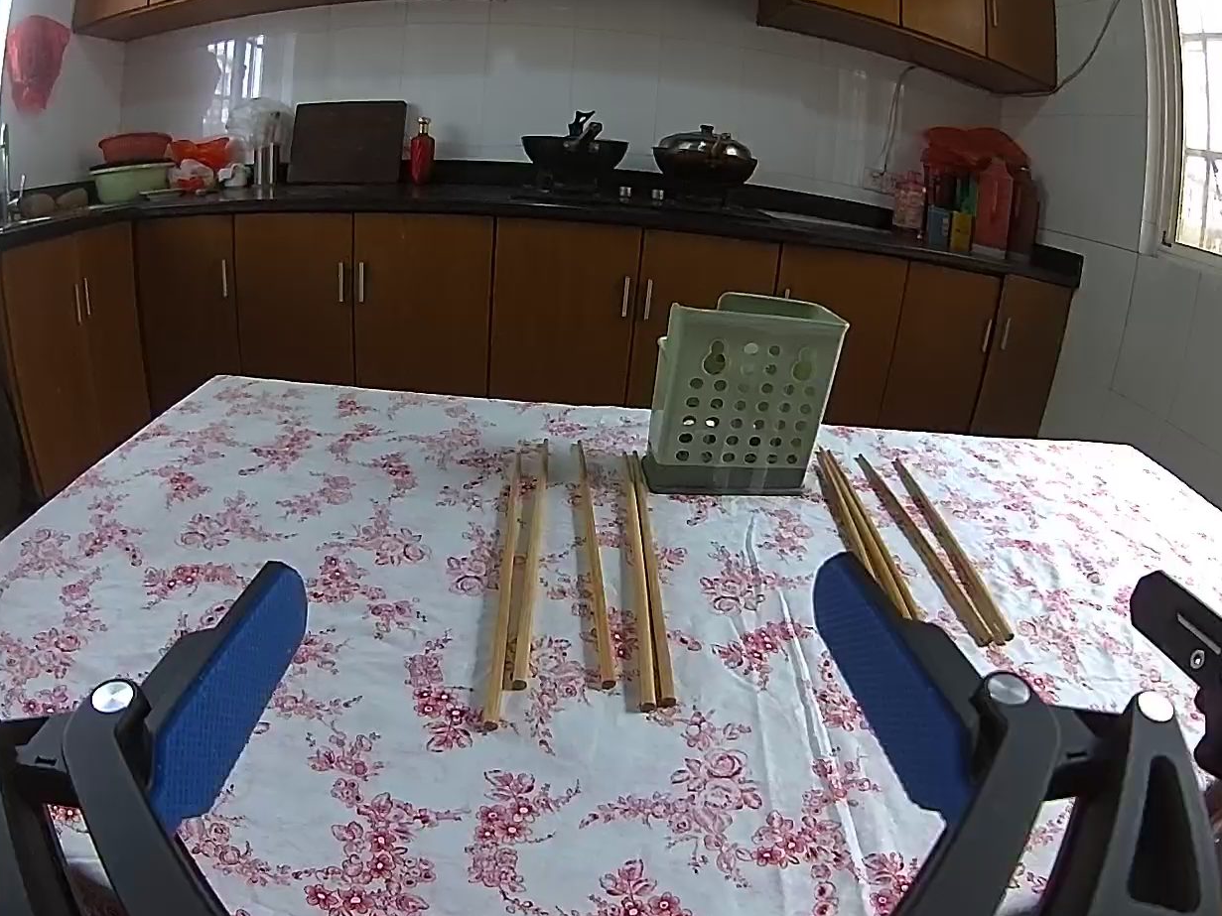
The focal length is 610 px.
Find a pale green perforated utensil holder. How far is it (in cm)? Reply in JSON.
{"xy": [738, 394], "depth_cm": 42.4}
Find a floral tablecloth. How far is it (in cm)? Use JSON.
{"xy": [365, 736], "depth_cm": 22.1}
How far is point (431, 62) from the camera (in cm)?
187.0
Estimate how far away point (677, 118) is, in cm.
193.2
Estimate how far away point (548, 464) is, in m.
0.473
